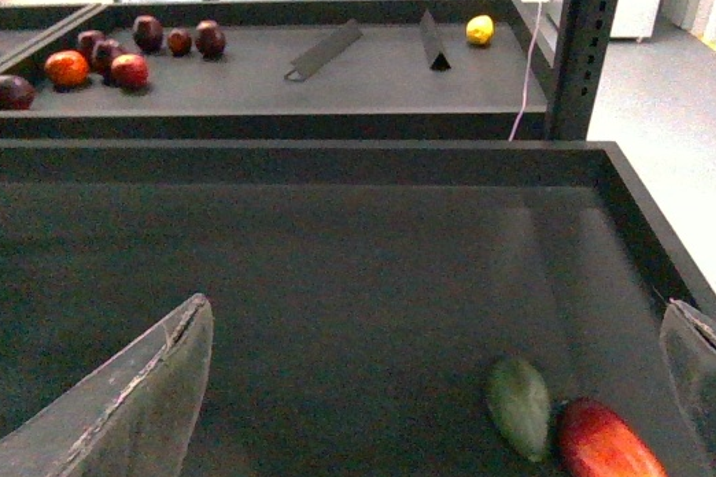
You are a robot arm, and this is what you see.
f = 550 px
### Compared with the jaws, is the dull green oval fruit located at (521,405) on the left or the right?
right

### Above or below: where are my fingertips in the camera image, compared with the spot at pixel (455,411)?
above

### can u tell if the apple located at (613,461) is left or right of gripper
right

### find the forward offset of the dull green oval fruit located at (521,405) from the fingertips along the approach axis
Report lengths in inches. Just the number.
9.8

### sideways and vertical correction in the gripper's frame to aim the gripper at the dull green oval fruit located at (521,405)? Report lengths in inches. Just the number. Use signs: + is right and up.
4.2, -13.1

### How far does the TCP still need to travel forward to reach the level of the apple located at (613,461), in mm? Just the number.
191

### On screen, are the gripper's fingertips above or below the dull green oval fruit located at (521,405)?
above

